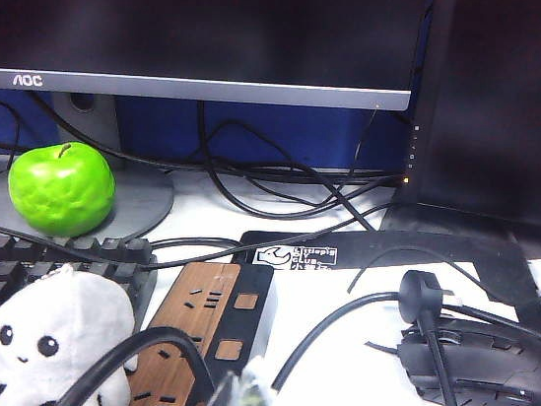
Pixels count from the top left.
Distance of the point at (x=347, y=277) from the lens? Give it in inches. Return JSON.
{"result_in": 14.6}
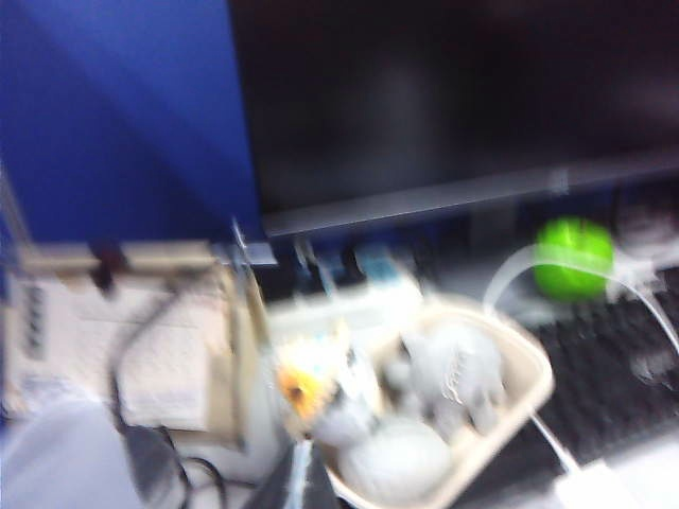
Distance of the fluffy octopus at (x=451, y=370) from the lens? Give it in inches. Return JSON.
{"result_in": 13.1}
